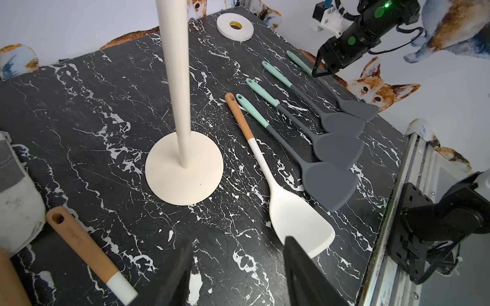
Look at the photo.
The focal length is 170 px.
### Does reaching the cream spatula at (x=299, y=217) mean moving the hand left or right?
Right

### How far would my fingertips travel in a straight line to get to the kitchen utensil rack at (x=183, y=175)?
23.2 cm

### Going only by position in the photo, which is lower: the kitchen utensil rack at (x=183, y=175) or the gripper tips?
The gripper tips

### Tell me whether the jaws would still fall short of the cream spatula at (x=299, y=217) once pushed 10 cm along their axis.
Yes

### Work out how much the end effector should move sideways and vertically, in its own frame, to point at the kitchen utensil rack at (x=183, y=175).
Left by 10.1 cm / down by 8.8 cm

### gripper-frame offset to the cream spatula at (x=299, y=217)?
Right by 10.6 cm / down by 14.9 cm / forward by 15.7 cm

